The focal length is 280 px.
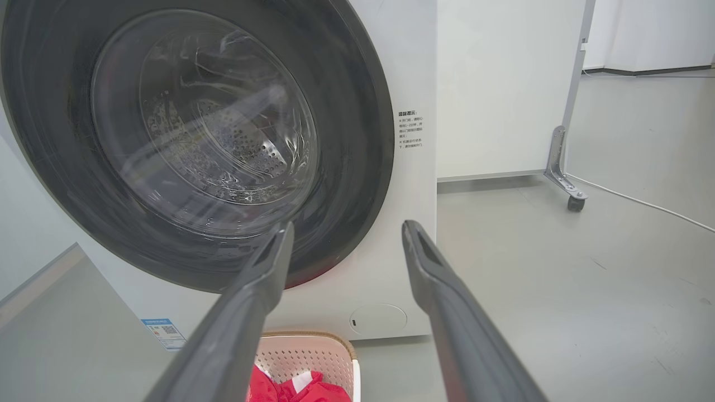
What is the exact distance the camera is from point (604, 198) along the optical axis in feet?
3.125

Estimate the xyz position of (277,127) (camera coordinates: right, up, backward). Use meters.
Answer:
(-0.114, 0.137, -0.386)

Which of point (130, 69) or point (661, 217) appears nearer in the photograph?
point (130, 69)

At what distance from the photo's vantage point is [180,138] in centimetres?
39.9

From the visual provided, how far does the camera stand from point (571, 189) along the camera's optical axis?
0.919m

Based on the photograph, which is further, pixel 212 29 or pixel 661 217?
pixel 661 217

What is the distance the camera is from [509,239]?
84.8 cm

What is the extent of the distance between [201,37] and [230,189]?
0.666ft

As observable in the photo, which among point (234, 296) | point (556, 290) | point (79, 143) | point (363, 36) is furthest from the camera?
point (556, 290)

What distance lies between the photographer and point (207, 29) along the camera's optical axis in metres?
0.303

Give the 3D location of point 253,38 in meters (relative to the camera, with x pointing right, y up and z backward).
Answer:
(-0.116, 0.206, -0.301)

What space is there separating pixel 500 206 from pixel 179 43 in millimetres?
1015

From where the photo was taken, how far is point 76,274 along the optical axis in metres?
1.006

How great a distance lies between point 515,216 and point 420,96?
2.535 feet

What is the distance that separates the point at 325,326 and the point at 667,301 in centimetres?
76.0

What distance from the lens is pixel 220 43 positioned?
12.48 inches

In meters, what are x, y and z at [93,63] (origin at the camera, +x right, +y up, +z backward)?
(-0.317, 0.192, -0.314)

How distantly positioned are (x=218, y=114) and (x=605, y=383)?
78.1 cm

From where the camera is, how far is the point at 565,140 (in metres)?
0.958

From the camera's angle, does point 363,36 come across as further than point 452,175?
No

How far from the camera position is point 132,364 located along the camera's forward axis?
657mm

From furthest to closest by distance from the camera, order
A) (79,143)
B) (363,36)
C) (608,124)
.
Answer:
(608,124) > (79,143) > (363,36)

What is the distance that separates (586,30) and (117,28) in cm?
108.6
